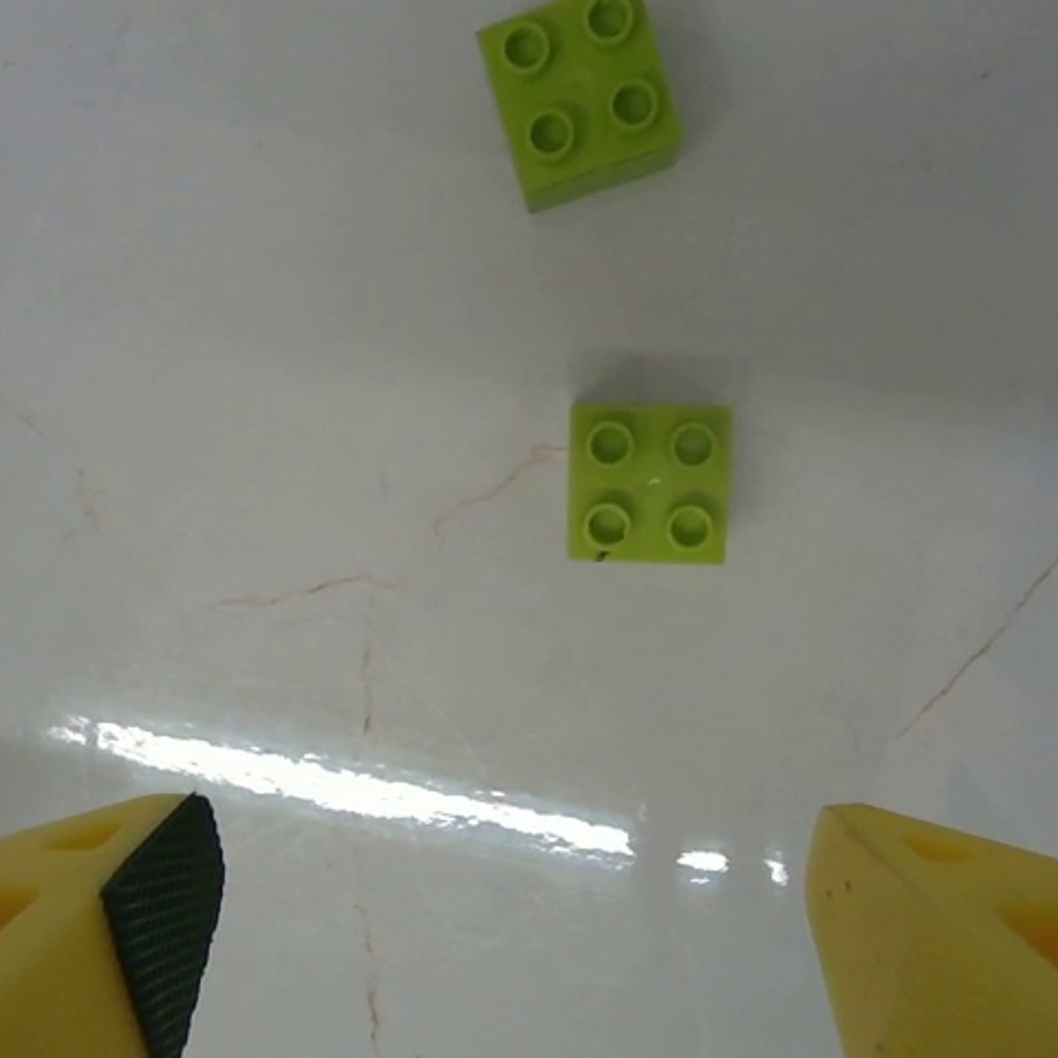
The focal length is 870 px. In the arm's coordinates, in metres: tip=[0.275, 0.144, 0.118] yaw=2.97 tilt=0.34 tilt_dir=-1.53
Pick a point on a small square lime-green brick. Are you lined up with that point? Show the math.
Small square lime-green brick: pixel (576, 71)
Going straight down, the gripper lands at: (544, 617)
Gap right in the picture ≈ 0.005 m
Gap up in the picture ≈ 0.110 m
Picture right, in the arm's axes = (cos(yaw), sin(yaw)) = (cos(2.97), sin(2.97)) = (-0.985, 0.171)
Picture up, in the arm's axes = (-sin(yaw), cos(yaw)) = (-0.171, -0.985)
Move = gap right × picture right + gap up × picture up = 0.005 × (-0.985, 0.171) + 0.110 × (-0.171, -0.985) = (-0.024, -0.107) m
Goal = tip + move = (0.275, 0.144) + (-0.024, -0.107) = (0.251, 0.037) m
Distance to move = √((-0.024)² + (-0.107)²) = 0.110 m
Lined up (within 0.02 m)? 0.110 ≥ 0.02, so no
